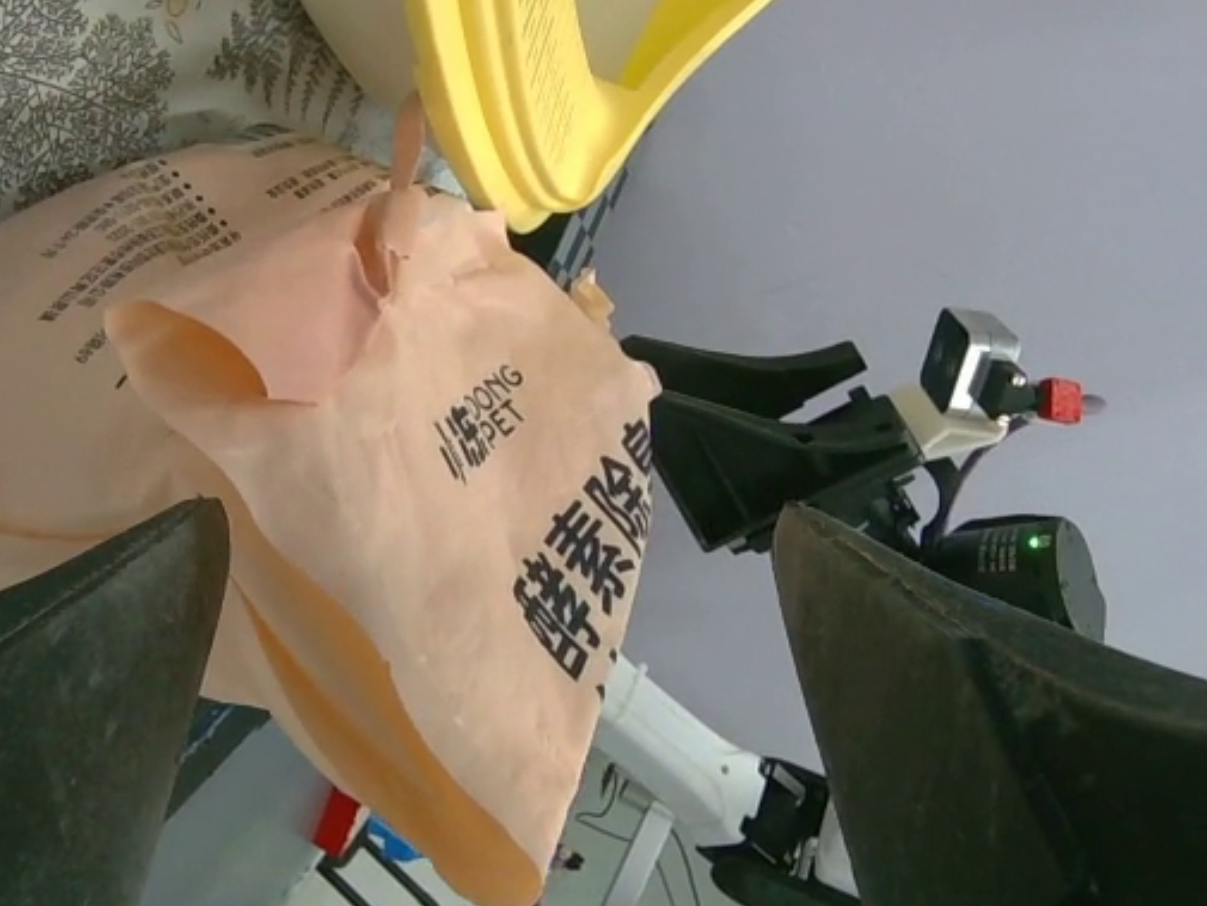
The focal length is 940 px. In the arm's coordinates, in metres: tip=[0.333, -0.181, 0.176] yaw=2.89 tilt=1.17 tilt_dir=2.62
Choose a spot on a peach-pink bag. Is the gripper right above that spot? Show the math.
Peach-pink bag: at (302, 340)
Spot straight below the gripper: (351, 457)
Offset right in the picture ~ 0.011 m (measured in the arm's xy plane; from this camera angle, the point appears left of the landing spot)
Offset up in the picture ~ 0.013 m
Picture right, in the arm's axes = (cos(yaw), sin(yaw)) = (cos(2.89), sin(2.89)) = (-0.969, 0.249)
Picture up, in the arm's axes = (-sin(yaw), cos(yaw)) = (-0.249, -0.969)
Move = offset right * picture right + offset up * picture up = 0.011 * (-0.969, 0.249) + 0.013 * (-0.249, -0.969) = (-0.014, -0.010) m
New position = tip + move = (0.333, -0.181) + (-0.014, -0.010) = (0.319, -0.191) m
Distance to move = sqrt((-0.014)**2 + (-0.010)**2) = 0.017 m
Lined up (within 0.02 m)? 0.017 < 0.02, so yes
